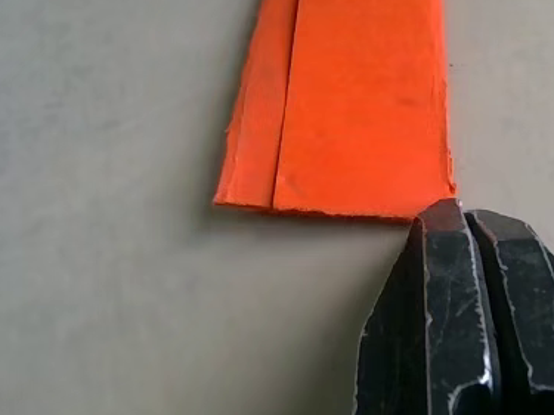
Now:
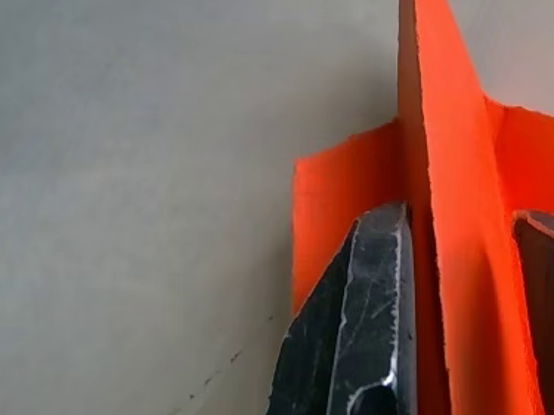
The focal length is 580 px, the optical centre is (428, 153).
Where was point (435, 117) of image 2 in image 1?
moved
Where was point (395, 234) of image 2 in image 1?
on the gripper
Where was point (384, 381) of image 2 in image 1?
on the gripper
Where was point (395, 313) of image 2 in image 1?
on the gripper
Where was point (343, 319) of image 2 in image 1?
on the gripper
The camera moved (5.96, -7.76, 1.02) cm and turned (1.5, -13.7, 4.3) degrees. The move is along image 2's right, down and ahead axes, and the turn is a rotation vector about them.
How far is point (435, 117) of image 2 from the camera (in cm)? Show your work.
Match in image 1: it moved, so can't triangulate
Depth ≈ 10.3 cm
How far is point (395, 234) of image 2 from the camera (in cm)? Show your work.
Match in image 1: it moves with the camera, so can't triangulate
Depth ≈ 8.3 cm
